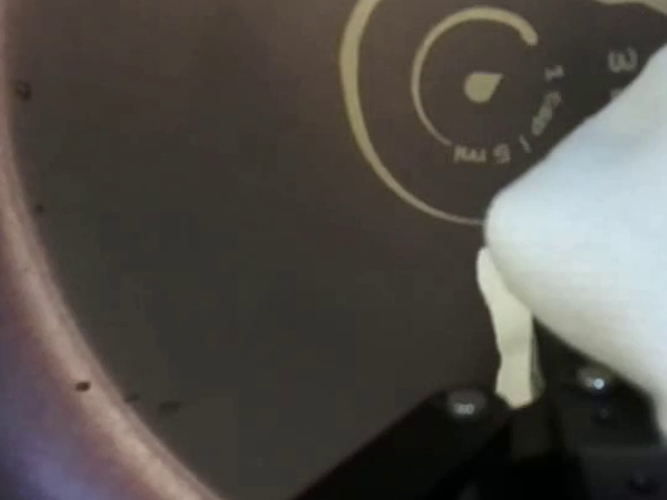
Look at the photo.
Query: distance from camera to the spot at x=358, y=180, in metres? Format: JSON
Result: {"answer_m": 0.194}
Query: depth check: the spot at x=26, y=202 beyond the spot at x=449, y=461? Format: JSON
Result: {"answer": true}
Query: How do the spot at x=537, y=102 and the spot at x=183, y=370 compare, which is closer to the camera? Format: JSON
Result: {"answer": "spot at x=537, y=102"}
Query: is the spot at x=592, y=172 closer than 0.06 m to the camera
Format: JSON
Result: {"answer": false}
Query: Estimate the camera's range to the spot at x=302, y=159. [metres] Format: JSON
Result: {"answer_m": 0.198}
